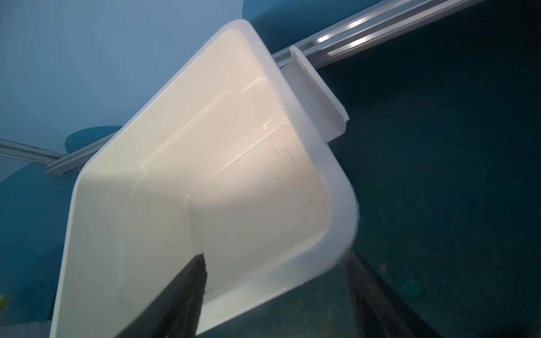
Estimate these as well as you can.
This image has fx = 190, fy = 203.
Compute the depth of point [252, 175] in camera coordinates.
13.3 inches.
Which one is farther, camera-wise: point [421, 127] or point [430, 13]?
Point [421, 127].
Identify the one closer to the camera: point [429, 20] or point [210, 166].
Point [429, 20].
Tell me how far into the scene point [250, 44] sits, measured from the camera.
6.8 inches.
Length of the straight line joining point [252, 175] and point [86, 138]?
20.8 inches.
